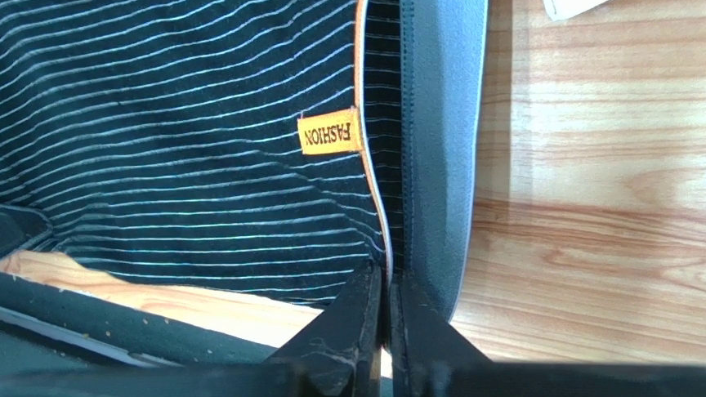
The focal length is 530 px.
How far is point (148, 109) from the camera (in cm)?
20.0
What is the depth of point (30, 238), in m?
0.243
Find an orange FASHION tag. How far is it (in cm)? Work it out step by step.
Location: (328, 131)
Endpoints: (326, 113), (332, 154)
Span in the image = √((332 − 326)² + (154 − 113)²) = 41 px
Physical span ≈ 1.2 cm
Depth = focal length × physical span ÷ span in the image = 530 × 1.2 ÷ 41 = 15.5 cm
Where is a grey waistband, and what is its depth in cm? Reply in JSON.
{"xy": [435, 114], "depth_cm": 14.1}
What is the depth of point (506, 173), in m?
0.150
